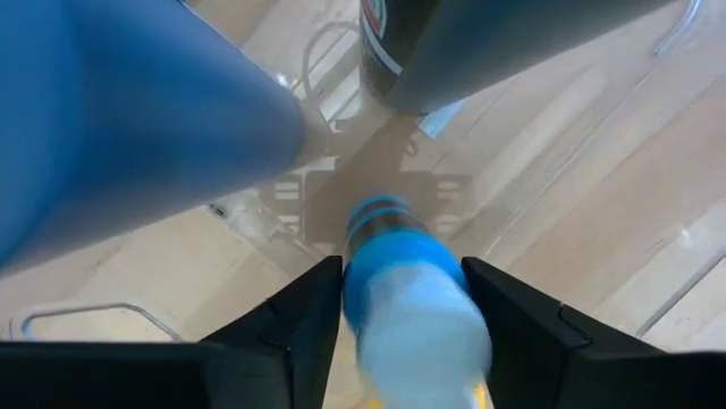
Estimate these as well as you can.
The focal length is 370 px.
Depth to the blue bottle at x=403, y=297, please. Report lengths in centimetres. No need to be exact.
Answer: about 7 centimetres
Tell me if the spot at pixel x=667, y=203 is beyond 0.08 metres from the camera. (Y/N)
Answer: Y
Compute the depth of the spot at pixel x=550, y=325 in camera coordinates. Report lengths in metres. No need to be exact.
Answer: about 0.06 metres
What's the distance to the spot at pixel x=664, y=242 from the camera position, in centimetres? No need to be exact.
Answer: about 18 centimetres
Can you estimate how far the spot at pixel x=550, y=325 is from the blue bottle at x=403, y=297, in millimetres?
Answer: about 27 millimetres
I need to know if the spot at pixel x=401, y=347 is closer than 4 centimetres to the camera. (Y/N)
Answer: N
